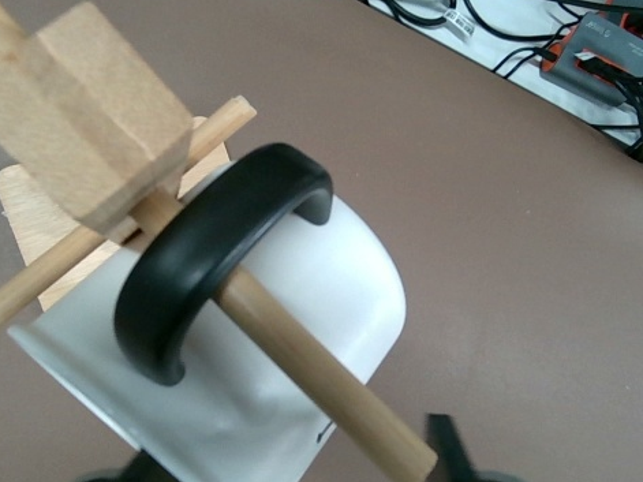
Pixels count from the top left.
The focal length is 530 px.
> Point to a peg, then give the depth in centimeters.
311,377, 10.3 centimetres
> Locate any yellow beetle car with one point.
Not in view.
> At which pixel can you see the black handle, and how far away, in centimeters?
208,262, 10.3 centimetres
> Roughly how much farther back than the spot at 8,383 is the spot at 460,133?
11.9 centimetres.
